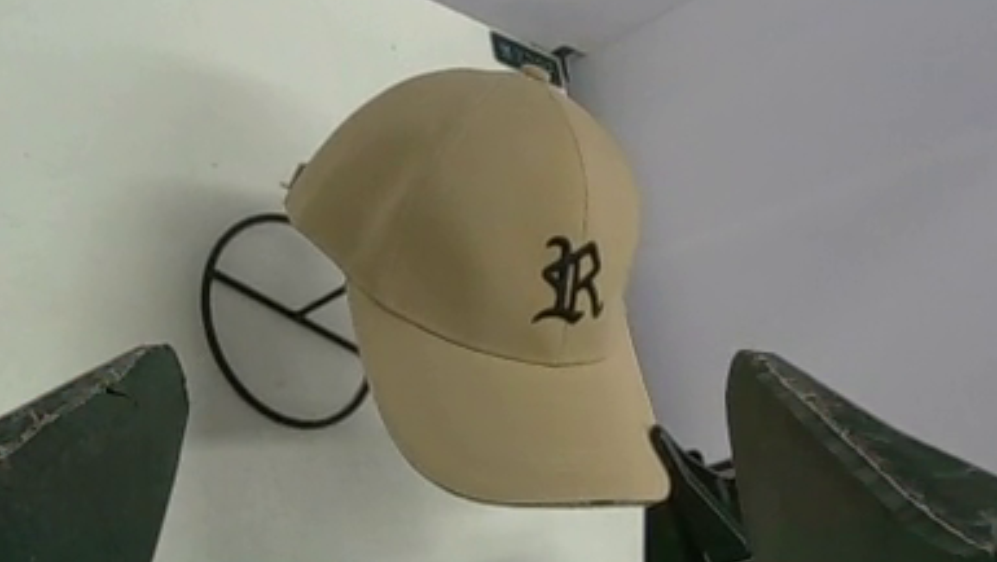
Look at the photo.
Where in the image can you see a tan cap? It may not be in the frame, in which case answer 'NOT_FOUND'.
(485, 252)
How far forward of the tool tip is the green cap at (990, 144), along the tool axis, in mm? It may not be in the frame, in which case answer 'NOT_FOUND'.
NOT_FOUND
